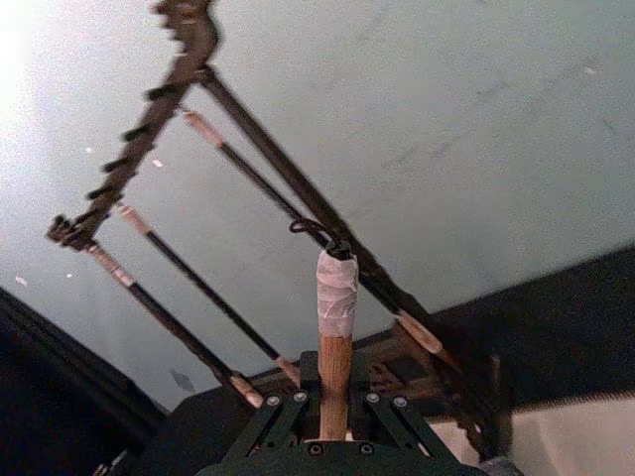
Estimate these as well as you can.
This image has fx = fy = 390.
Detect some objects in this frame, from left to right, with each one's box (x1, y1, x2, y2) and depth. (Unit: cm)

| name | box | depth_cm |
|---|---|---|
| black stick | [48, 217, 262, 408] | 38.2 |
| black stick | [181, 106, 455, 365] | 25.5 |
| black stick | [198, 65, 451, 362] | 25.7 |

